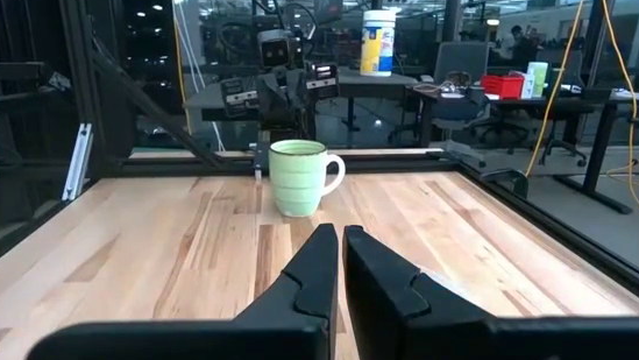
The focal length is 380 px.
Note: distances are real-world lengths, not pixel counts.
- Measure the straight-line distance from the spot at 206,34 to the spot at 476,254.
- Close to 129.5 in.
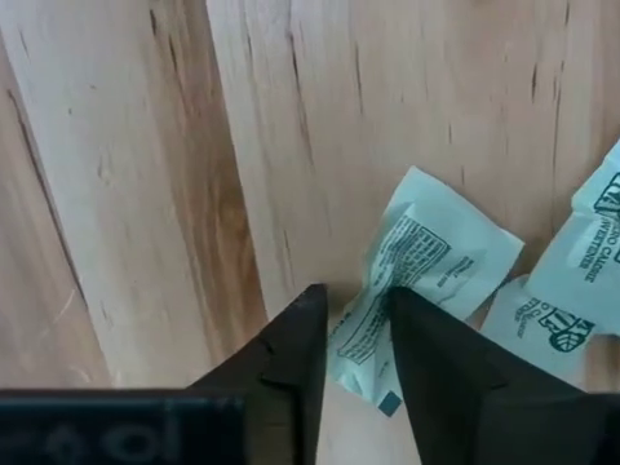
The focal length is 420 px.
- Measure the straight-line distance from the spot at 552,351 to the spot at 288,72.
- Close to 4.0 in.
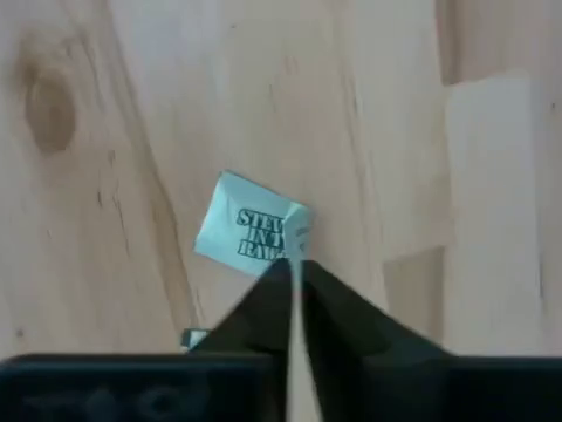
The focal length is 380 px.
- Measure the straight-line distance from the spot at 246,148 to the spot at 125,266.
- Close to 2.8 in.
